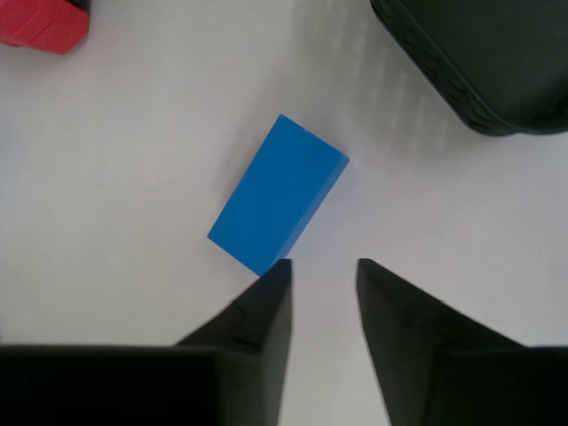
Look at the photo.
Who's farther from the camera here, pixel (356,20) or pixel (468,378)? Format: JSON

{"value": "pixel (356,20)"}

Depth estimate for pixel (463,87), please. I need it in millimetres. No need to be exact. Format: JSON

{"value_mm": 176}

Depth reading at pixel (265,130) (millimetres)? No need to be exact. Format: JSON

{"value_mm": 230}

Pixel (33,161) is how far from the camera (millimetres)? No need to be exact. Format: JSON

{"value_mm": 275}

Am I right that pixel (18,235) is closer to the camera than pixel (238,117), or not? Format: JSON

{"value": false}

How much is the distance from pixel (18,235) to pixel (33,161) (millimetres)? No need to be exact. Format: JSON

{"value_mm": 63}

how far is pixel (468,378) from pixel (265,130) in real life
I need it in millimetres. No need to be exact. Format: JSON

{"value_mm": 201}

